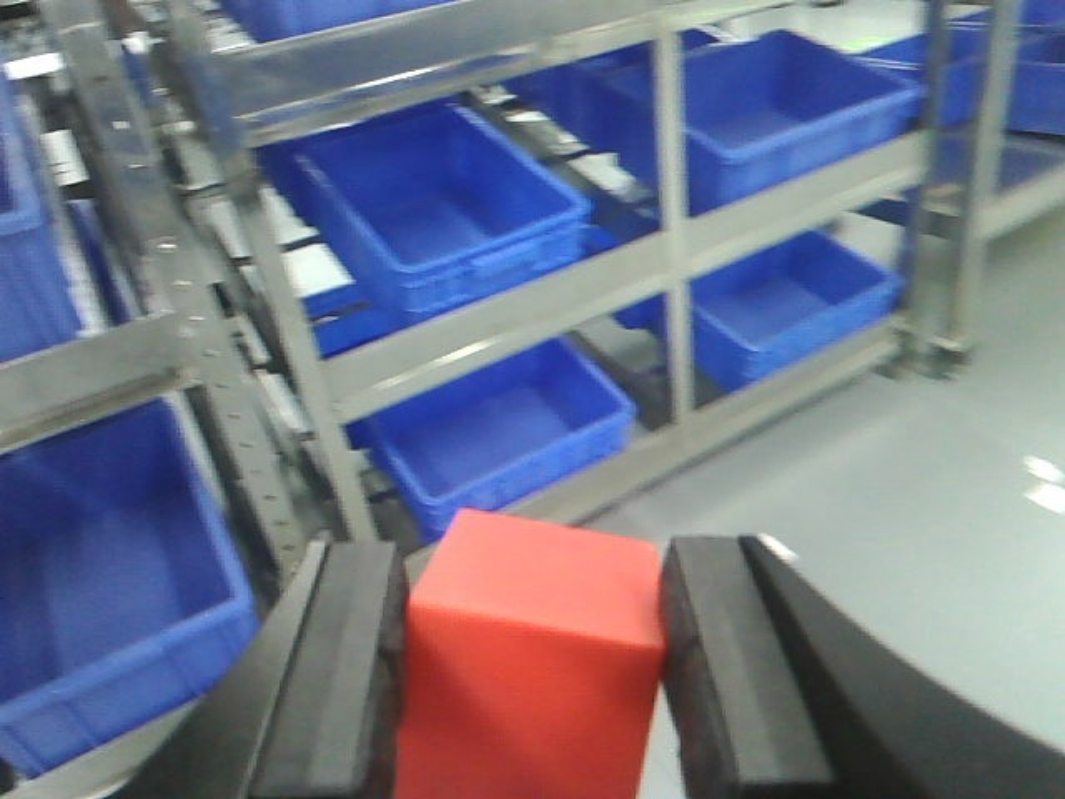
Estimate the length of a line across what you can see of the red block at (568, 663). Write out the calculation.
True size ≈ 3.1 cm
Edges: (409, 652), (659, 670)
Apparent size = √((659 - 409)² + (670 - 652)²) = 251 px
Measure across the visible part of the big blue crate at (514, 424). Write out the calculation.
True size ≈ 40.7 cm
Edges: (397, 480), (607, 380)
Apparent size = √((607 - 397)² + (480 - 380)²) = 233 px
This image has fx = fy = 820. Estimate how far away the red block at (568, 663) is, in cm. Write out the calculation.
Distance from the camera = focal length · true size / apparent size = 820 · 3.1 / 251 = 10.1 cm
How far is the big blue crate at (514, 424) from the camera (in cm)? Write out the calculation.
Distance from the camera = focal length · true size / apparent size = 820 · 40.7 / 233 = 143.2 cm
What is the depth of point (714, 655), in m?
0.088
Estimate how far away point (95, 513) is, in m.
1.358
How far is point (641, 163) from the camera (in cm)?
146.2
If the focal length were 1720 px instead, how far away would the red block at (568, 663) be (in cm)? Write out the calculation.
Distance from the camera = focal length · true size / apparent size = 1720 · 3.1 / 251 = 21.2 cm
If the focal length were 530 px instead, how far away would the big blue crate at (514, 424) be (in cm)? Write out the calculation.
Distance from the camera = focal length · true size / apparent size = 530 · 40.7 / 233 = 92.6 cm
